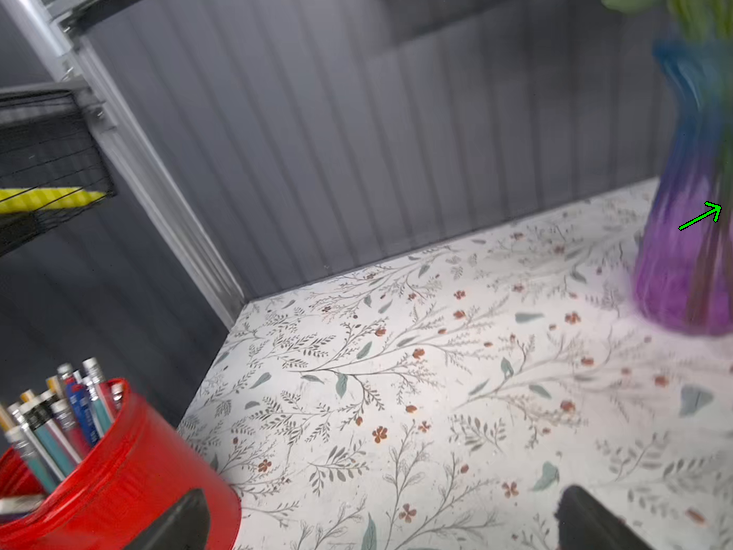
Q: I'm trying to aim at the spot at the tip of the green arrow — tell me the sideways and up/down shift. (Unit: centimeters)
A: 25.0 right and 3.1 up
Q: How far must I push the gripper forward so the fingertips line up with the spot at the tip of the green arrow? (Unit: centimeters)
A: 19.7
